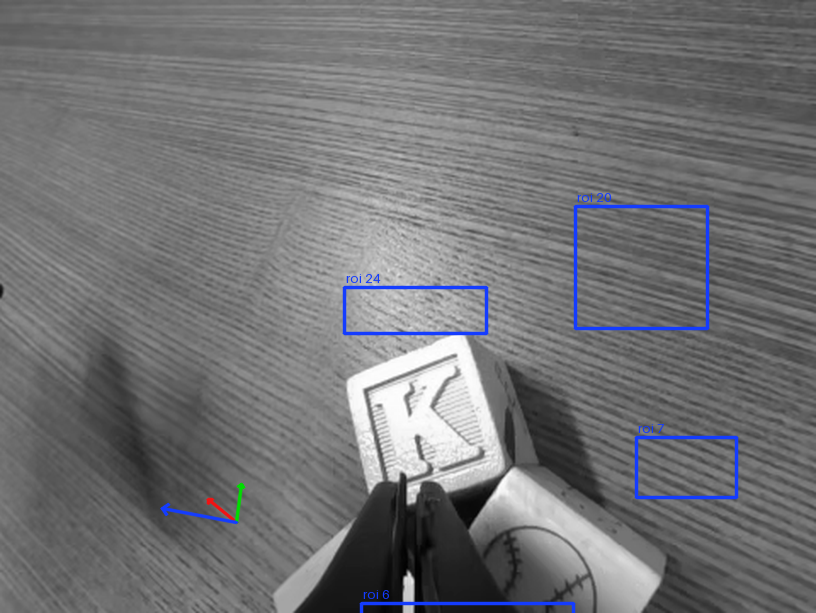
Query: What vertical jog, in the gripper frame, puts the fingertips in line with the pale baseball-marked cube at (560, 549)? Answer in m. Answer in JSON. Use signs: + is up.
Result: {"up_m": -0.007}
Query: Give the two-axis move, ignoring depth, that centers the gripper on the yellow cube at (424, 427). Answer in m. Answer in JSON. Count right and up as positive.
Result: {"right_m": 0.003, "up_m": 0.003}
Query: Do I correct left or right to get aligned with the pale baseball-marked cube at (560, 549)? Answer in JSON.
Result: {"answer": "right"}
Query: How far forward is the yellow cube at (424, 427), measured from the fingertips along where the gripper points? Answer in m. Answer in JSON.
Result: {"answer_m": 0.019}
